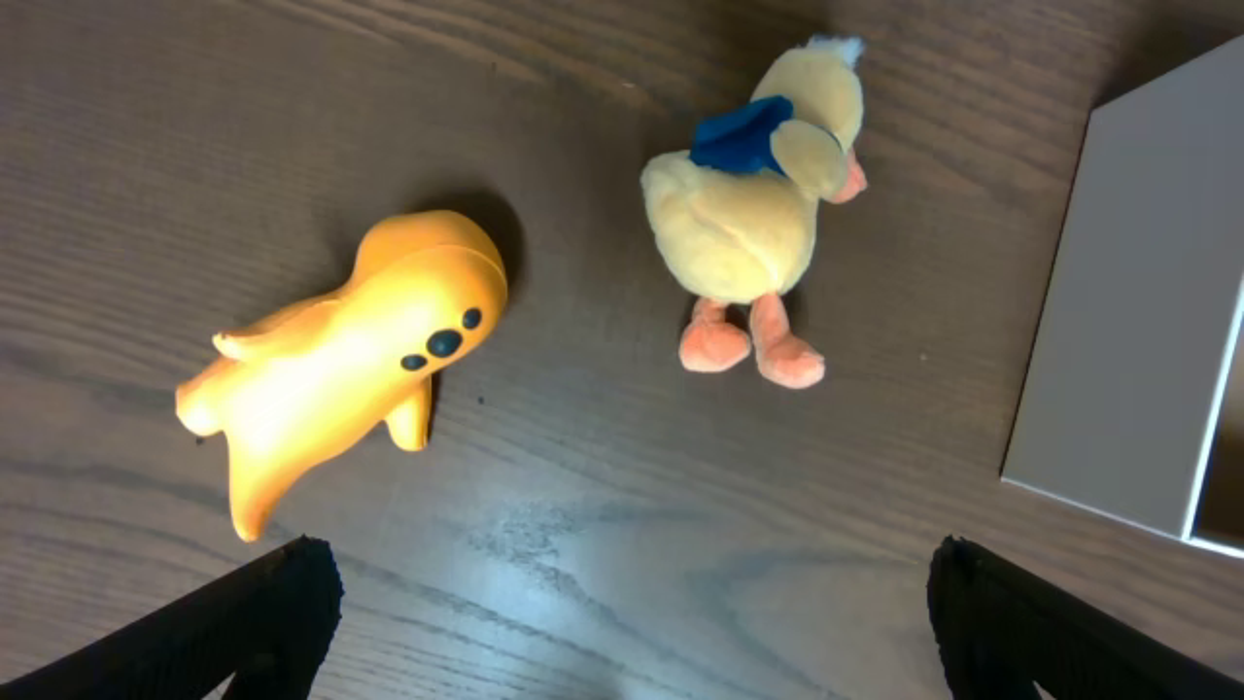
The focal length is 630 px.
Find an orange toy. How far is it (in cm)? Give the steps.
Location: (321, 372)
Edge pixels: (229, 452), (502, 265)
Apparent size = √((502 − 229)² + (452 − 265)²) = 331 px
True size ≈ 12.8 cm
Distance = focal length × true size / apparent size = 630 × 12.8 / 331 = 24.4 cm
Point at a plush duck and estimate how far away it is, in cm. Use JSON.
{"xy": [735, 191], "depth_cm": 24.2}
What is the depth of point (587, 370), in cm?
30.3
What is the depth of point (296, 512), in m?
0.302
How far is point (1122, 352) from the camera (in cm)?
24.9
